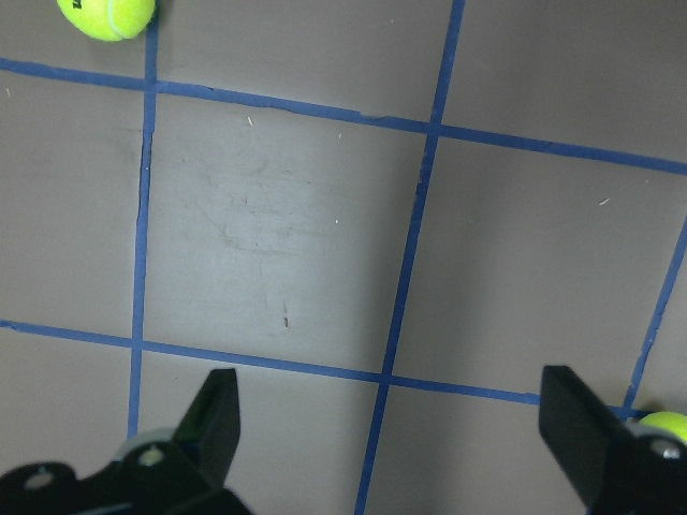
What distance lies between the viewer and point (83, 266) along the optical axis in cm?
45.8

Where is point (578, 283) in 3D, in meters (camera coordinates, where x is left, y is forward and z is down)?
(-0.207, 0.460, 0.026)

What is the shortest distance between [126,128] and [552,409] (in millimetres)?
408

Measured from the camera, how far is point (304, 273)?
0.46 meters

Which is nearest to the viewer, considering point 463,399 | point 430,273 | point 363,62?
point 363,62

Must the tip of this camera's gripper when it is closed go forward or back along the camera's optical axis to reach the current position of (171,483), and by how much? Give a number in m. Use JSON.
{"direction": "back", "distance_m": 0.069}

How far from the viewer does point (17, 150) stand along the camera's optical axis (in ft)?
1.41

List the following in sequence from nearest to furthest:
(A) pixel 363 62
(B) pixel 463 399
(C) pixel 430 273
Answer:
1. (A) pixel 363 62
2. (C) pixel 430 273
3. (B) pixel 463 399

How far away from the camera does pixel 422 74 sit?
413 mm

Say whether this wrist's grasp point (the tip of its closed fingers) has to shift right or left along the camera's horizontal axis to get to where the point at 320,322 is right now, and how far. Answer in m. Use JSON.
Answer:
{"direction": "left", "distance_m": 0.041}

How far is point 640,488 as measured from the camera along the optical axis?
0.09m

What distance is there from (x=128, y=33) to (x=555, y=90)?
33.9 cm

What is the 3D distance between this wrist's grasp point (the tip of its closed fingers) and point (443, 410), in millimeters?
364

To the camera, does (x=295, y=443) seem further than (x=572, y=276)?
Yes

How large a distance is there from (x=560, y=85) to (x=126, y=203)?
0.38 metres

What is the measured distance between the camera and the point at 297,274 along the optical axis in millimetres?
459

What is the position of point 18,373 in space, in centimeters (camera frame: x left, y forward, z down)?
(32.5, 48.8, 11.5)

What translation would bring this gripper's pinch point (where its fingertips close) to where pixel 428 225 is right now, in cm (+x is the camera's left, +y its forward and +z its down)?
(-5.6, 28.7, -6.5)

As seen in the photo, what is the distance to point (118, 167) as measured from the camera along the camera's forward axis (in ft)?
1.42

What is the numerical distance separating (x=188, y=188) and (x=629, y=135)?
38.1 centimetres

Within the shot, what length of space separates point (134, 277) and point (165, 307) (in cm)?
3.9

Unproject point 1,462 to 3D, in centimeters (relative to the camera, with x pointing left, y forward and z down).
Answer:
(36.3, 51.6, 21.5)

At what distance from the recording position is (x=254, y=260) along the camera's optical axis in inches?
17.93

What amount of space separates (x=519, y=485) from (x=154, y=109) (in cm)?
50.4

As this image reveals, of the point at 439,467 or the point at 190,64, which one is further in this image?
the point at 439,467

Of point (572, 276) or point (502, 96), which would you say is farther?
point (572, 276)

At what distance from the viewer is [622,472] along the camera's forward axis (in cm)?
9.6
